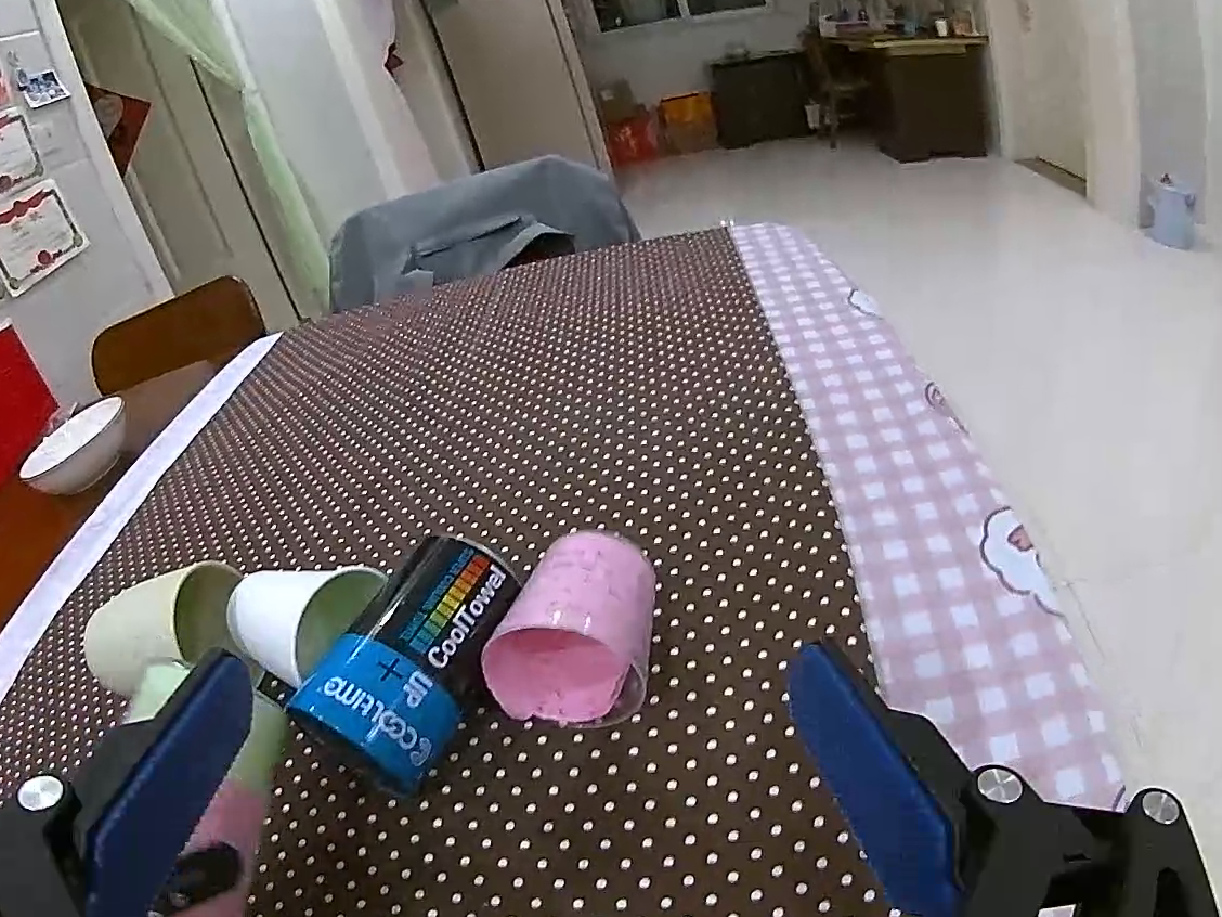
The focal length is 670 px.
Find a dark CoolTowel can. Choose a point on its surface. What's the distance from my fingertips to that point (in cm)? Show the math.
Where the fingertips would meet: pixel (527, 646), depth ~ 12.9 cm
Dark CoolTowel can: pixel (395, 689), depth ~ 24.8 cm
Forward = object depth - fingertip depth = 24.8 - 12.9 = 11.9 cm
Right of the fingertips ~ -5.0 cm
Down from the fingertips ~ 5.3 cm
Straight-line distance = sqrt(forward**2 + right**2 + down**2) = sqrt(11.9**2 + (-5.0)**2 + 5.3**2) = 14.0 cm
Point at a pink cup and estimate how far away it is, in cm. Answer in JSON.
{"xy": [570, 650], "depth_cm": 25.6}
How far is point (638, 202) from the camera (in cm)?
350.2
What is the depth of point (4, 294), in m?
1.05
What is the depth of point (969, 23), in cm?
250.9
